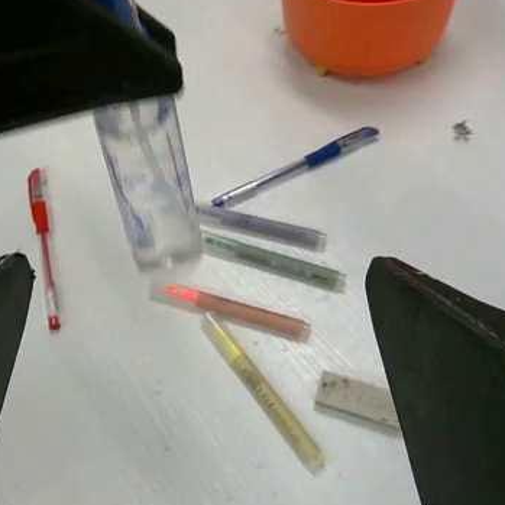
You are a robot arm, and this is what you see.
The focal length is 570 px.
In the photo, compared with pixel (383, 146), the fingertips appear lower.
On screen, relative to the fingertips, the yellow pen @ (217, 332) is lower.
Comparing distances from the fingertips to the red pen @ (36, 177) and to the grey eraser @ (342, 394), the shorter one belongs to the grey eraser.
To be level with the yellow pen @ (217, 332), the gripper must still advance 3.9 inches.
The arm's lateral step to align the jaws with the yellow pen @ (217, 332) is 0.6 inches to the right.
